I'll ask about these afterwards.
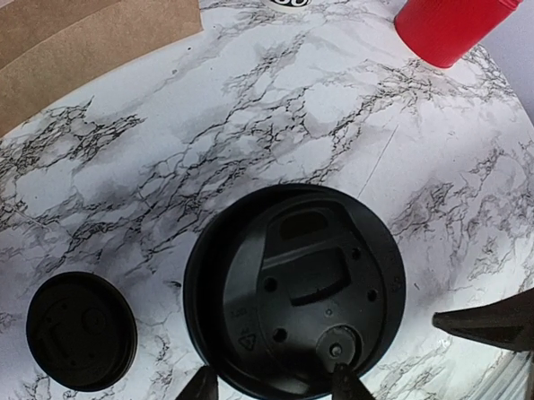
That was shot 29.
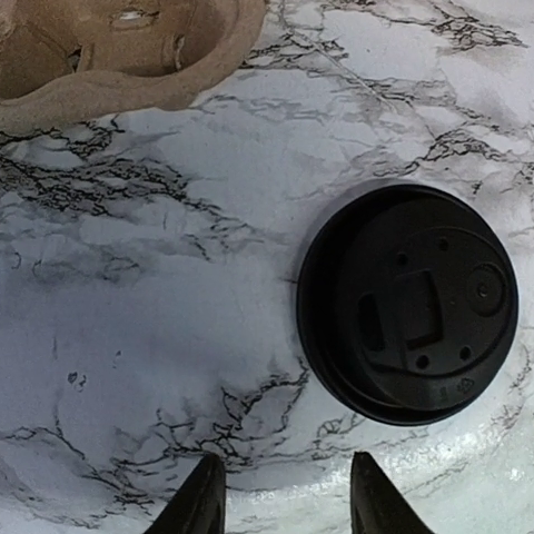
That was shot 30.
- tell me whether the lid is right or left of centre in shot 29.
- left
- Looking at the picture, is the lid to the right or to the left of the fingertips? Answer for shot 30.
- right
